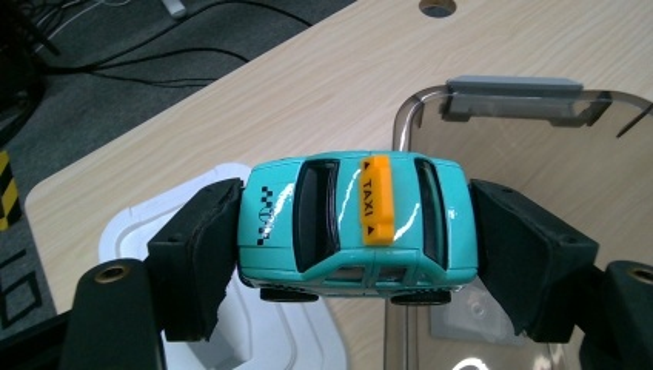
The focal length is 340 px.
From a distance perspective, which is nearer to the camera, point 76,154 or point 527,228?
point 527,228

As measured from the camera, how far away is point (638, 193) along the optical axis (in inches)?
9.51

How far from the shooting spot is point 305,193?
87mm

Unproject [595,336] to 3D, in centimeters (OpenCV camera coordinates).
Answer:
(5.1, 2.9, 6.3)

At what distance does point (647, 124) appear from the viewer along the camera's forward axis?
200 millimetres

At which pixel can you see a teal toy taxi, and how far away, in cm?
[358, 221], 8.1 cm

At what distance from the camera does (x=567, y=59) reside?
39.0 centimetres

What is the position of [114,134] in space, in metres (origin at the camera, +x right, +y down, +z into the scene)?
(-0.784, -0.186, 1.229)

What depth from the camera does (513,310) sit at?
0.252 feet

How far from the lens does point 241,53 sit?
1.387 m

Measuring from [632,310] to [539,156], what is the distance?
9.21 inches

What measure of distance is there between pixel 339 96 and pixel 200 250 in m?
0.343

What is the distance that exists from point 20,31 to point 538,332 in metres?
1.874

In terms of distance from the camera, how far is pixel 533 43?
40.6cm

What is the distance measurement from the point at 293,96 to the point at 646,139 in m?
0.313

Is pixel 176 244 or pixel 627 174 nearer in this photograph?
pixel 176 244

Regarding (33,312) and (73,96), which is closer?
(33,312)

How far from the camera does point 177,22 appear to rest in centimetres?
151.5
